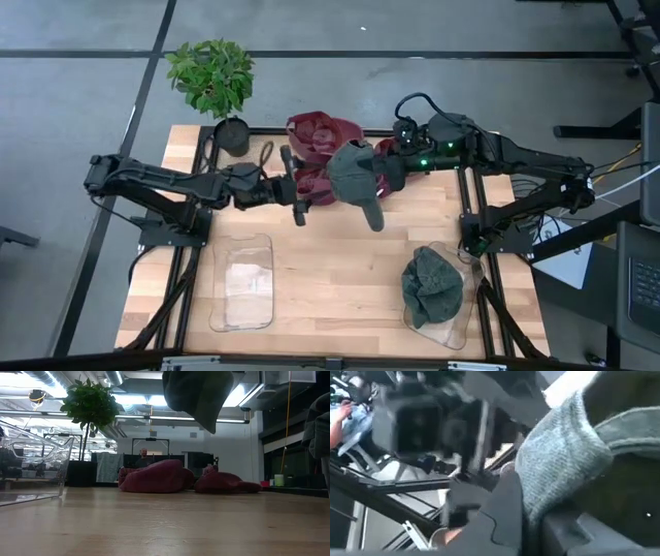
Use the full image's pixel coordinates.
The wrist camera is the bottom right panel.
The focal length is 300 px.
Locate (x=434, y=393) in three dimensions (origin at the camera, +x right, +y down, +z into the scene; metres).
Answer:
(-0.053, -0.061, 0.263)

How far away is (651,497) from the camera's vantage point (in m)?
0.124

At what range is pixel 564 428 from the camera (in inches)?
3.49

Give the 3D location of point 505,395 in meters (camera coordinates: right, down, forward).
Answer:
(0.008, -0.052, 0.228)

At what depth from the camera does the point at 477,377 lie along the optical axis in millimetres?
235

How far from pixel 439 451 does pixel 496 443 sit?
0.172 feet

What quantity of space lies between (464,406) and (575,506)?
0.209 m

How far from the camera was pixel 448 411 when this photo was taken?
0.271 m

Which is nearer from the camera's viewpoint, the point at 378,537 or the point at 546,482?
the point at 546,482

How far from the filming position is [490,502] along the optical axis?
0.260 feet

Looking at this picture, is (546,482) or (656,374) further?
(656,374)

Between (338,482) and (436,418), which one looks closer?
(436,418)

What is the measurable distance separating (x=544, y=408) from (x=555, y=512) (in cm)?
15.8

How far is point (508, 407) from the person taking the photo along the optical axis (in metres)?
0.226

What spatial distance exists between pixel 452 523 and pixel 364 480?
45.7cm

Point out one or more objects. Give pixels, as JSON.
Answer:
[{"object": "hat", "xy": [642, 458]}]

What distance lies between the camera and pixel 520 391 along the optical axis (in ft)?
0.785

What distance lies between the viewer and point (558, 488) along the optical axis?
0.080 m
